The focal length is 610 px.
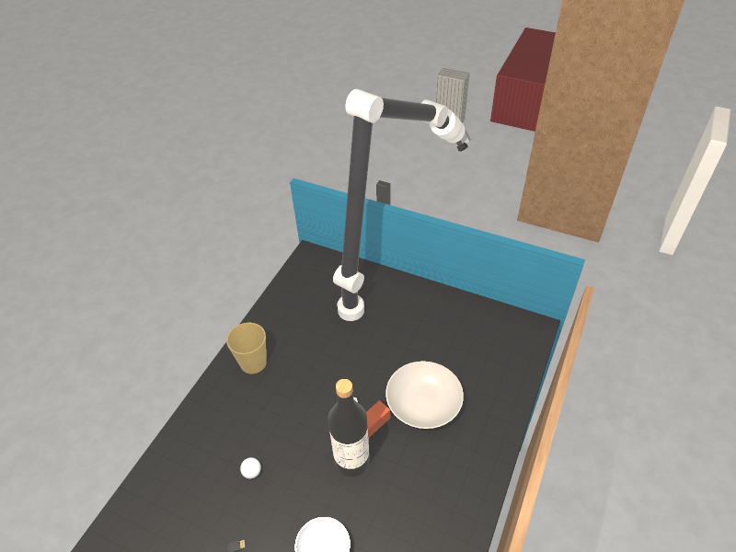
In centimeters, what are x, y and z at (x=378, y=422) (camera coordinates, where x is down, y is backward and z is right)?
(32.5, -135.7, 2.3)

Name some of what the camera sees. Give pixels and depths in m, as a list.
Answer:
- ball (250, 467): 1.281 m
- cup (248, 342): 1.499 m
- bowl (424, 395): 1.427 m
- bottle (349, 431): 1.162 m

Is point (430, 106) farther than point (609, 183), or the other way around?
point (609, 183)

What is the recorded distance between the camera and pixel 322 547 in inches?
47.41

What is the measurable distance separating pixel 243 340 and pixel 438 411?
497 millimetres

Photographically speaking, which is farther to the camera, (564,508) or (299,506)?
(564,508)

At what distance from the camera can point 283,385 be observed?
4.795 feet

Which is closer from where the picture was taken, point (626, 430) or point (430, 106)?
point (430, 106)

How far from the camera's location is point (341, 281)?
1.49 meters

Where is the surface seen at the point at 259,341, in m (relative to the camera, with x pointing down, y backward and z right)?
(0.160, -1.489, -0.263)

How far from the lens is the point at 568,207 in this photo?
2699mm

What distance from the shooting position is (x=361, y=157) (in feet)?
4.21

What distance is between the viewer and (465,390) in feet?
4.71

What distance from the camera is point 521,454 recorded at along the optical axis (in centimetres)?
210.0

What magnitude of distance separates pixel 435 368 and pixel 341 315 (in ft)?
0.94

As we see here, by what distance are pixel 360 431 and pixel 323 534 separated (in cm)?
23.3

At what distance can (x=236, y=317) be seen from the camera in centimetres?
253.6

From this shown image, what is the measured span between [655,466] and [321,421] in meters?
1.30
